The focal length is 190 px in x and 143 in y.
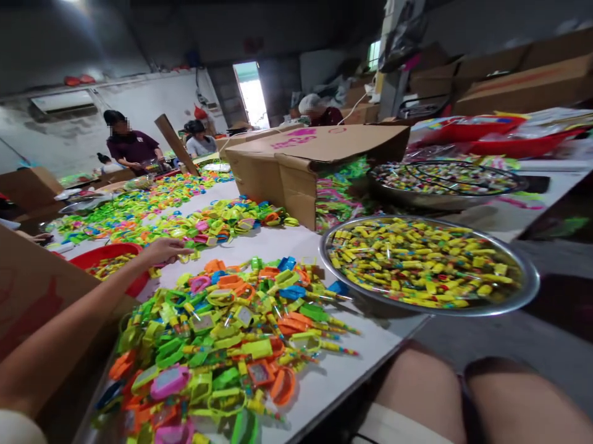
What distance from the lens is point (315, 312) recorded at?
0.411 metres

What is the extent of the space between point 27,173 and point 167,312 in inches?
102.82

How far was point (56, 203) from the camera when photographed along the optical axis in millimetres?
1417

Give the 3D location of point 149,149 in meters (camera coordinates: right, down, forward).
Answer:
(-1.535, -1.034, 1.719)

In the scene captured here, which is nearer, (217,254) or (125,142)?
(217,254)

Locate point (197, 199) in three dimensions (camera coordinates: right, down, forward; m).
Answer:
(-0.645, -0.200, 1.144)

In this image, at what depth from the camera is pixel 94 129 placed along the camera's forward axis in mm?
2602

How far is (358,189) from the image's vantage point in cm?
83.5

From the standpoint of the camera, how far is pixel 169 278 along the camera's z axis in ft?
1.808

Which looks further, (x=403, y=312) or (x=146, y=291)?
(x=146, y=291)

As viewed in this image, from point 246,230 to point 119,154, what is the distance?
6.744 feet

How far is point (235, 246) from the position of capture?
0.692 metres

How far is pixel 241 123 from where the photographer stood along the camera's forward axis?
13.557 feet

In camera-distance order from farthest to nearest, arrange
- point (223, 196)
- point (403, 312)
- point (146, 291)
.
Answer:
1. point (223, 196)
2. point (146, 291)
3. point (403, 312)

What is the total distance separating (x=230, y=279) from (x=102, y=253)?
1.891ft

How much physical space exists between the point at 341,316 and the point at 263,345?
18.5 centimetres

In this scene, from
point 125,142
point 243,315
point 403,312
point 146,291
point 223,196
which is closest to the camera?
point 243,315

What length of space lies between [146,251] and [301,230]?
507 millimetres

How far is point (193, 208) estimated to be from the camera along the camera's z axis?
3.343 ft

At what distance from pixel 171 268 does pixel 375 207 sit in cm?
76.7

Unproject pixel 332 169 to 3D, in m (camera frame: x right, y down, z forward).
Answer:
(0.138, -0.294, 0.877)

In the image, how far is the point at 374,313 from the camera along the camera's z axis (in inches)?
17.67
